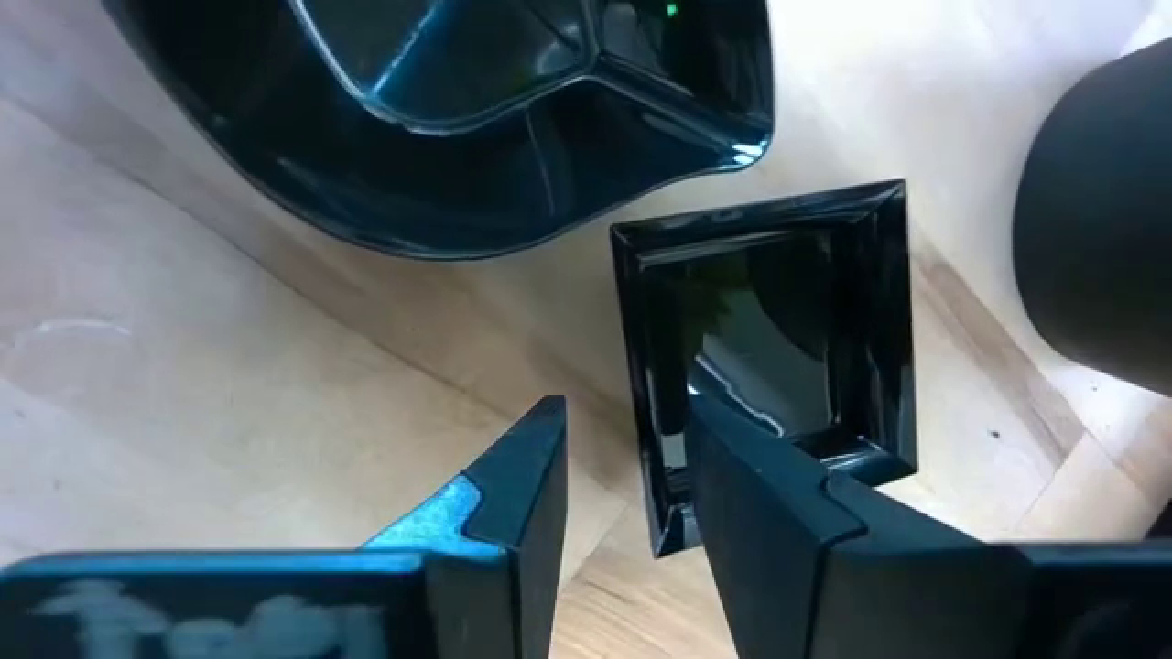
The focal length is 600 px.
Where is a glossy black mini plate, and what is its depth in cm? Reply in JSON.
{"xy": [766, 284], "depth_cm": 12.5}
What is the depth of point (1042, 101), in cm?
14.3
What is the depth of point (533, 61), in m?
0.10
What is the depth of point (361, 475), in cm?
10.8
